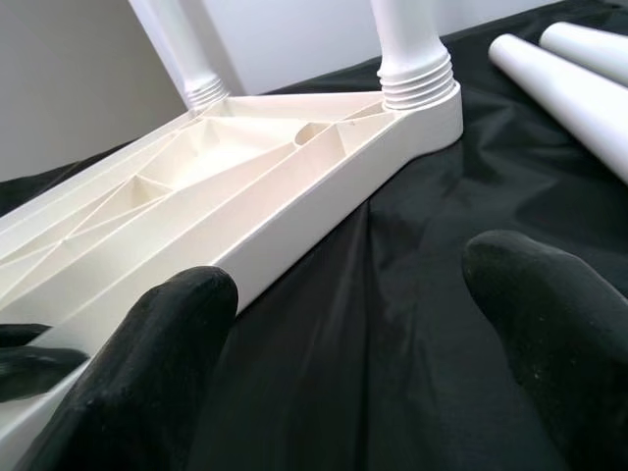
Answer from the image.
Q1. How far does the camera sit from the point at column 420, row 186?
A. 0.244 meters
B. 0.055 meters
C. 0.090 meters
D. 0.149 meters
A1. A

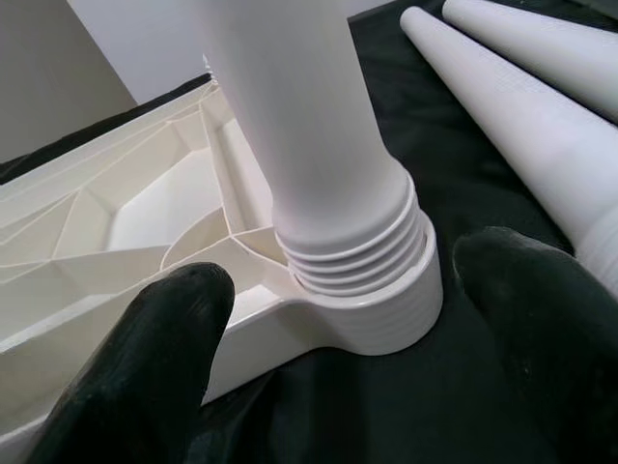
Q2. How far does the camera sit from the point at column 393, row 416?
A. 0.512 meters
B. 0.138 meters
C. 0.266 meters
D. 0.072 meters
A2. B

